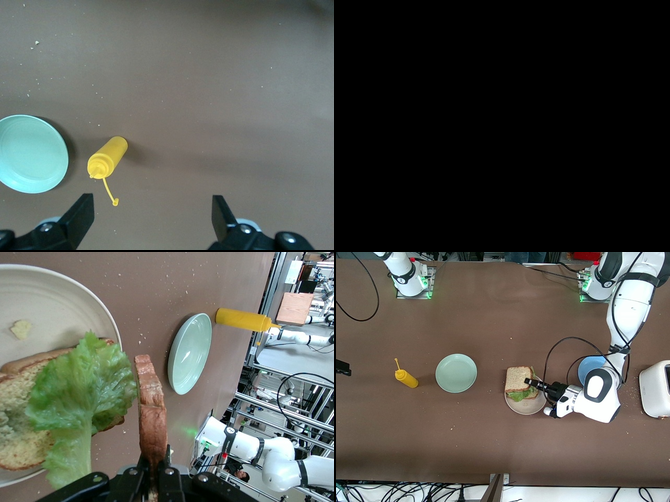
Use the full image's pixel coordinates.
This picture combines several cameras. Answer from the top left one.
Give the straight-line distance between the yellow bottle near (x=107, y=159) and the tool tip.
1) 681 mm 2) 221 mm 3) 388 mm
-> 2
